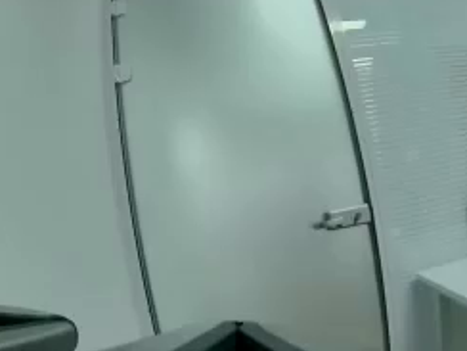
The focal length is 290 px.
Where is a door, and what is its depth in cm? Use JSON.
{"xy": [236, 140], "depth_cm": 101.1}
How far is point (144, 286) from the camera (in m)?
0.983
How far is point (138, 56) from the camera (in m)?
1.053
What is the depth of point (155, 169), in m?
1.022
